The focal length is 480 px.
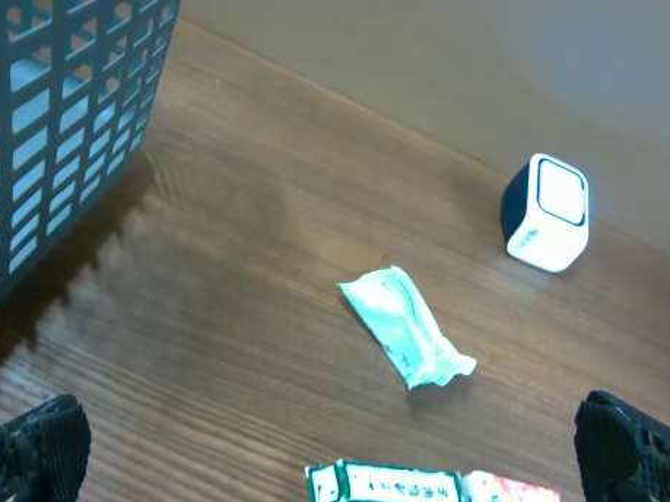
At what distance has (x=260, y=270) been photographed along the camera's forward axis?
42.1 cm

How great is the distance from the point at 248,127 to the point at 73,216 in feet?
0.823

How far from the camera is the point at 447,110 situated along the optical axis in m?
0.676

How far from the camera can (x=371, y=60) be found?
0.651 metres

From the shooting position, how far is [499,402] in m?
0.429

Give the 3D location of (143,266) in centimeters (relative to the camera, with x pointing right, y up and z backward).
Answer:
(-15.2, -1.2, -37.6)

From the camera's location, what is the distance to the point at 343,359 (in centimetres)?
39.3

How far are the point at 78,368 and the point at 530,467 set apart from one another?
0.359 metres

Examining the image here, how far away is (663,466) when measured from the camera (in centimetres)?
7.1

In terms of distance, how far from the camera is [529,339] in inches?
19.72

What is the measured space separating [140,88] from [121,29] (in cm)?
7.9

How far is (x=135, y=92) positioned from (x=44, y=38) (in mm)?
145

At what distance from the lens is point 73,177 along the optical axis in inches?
12.27

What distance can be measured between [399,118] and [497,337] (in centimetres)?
36.5

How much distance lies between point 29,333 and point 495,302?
16.99 inches

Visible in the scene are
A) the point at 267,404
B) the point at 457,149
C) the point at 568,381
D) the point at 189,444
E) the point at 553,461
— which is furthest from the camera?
the point at 457,149

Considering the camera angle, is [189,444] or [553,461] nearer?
[189,444]

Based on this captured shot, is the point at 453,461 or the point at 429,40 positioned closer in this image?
the point at 453,461

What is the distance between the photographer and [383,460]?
34.9 cm

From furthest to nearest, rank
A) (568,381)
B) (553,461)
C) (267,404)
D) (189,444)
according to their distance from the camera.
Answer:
(568,381) > (553,461) > (267,404) > (189,444)

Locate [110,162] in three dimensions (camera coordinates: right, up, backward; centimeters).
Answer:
(-17.5, 6.9, -36.7)

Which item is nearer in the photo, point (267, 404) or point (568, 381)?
point (267, 404)

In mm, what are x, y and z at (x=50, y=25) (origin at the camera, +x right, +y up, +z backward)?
(-122, 97, -202)
